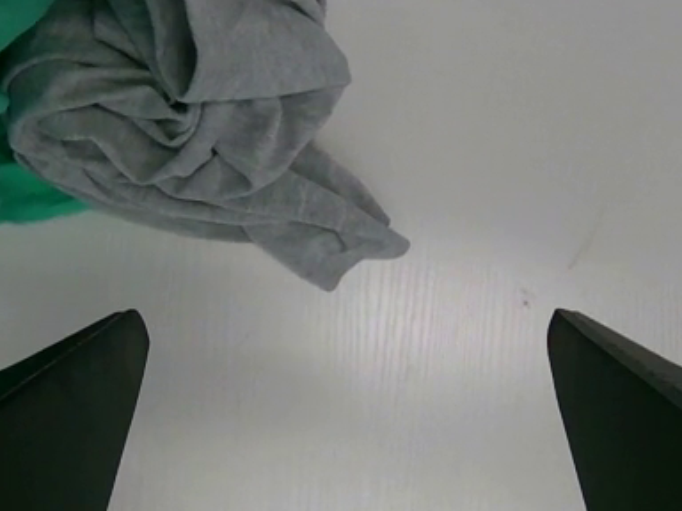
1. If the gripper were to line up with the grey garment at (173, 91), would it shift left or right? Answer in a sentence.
Relative to the gripper, the grey garment is on the left.
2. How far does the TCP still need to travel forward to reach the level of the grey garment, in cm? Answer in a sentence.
Looking down the gripper's axis, the fingertips are behind the grey garment by 13.6 centimetres.
